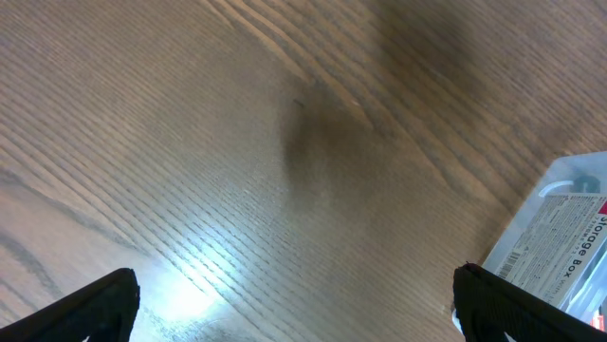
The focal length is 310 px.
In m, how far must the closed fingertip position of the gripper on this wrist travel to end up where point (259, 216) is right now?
0.151

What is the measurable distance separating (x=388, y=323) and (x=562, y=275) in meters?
0.125

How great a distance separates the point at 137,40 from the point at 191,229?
6.03 inches

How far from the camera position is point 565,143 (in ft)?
0.832

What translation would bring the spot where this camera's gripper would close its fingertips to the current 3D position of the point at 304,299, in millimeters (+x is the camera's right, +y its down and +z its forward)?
(1, 67, 147)

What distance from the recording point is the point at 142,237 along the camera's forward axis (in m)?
0.237

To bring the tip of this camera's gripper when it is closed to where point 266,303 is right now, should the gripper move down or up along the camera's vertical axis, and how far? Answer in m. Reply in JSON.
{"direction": "down", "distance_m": 0.069}

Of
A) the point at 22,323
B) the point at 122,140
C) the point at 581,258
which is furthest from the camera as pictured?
the point at 122,140

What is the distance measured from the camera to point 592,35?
0.837ft

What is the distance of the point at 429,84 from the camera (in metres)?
0.249

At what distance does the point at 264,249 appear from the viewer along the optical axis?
0.792 ft

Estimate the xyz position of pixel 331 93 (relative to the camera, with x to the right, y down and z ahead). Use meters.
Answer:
(0.021, -0.062, 0.245)

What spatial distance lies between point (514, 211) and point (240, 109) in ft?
0.780

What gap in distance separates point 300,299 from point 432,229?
0.120 m

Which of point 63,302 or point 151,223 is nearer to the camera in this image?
point 63,302

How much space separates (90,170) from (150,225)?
0.205 feet

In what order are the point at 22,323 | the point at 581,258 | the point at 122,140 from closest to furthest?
the point at 22,323 → the point at 581,258 → the point at 122,140

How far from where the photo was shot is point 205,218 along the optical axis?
240 millimetres

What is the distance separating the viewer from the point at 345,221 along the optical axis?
0.803 feet

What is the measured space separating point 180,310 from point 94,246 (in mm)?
83

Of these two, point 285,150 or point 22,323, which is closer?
point 22,323

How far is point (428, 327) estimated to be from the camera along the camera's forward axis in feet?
0.811

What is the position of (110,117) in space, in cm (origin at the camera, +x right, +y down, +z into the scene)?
(-15.1, -4.2, 23.7)

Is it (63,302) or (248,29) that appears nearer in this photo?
(63,302)

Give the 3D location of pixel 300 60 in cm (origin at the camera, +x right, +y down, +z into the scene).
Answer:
(-0.4, -8.8, 24.4)

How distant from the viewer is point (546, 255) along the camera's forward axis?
19.1 cm

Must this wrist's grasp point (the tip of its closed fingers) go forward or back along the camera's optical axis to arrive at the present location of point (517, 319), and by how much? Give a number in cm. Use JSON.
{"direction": "back", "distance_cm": 2.7}
